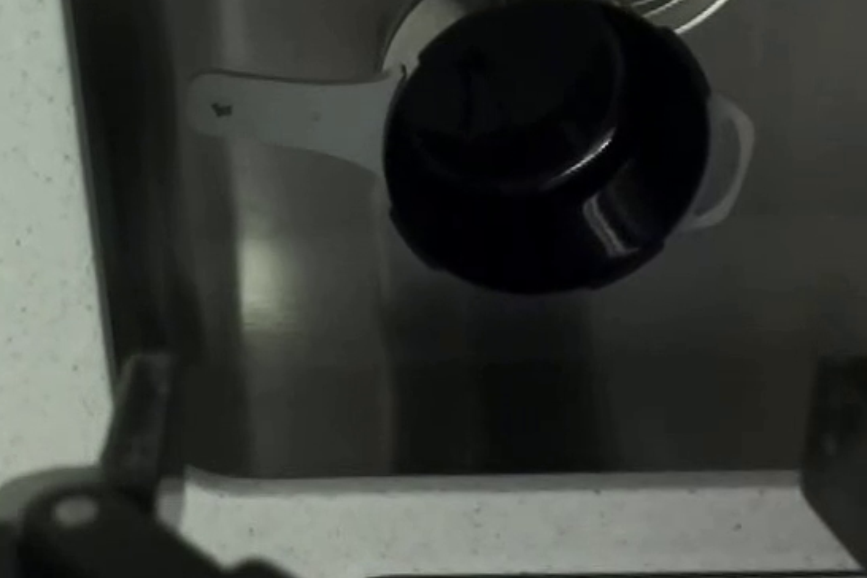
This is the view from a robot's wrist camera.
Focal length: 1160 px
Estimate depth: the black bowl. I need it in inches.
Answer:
19.1 inches
